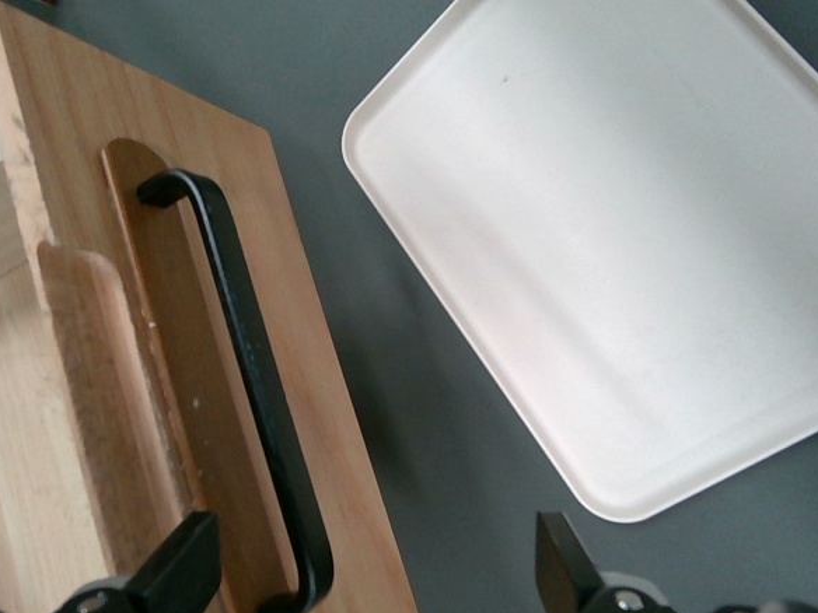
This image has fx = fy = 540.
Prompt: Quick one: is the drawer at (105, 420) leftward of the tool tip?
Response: Yes.

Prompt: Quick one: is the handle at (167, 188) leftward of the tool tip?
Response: Yes.

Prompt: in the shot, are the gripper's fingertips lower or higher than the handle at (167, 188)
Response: Lower.

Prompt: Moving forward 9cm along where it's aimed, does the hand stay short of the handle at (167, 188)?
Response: No.

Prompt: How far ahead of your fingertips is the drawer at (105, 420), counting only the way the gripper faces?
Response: 2.0cm.

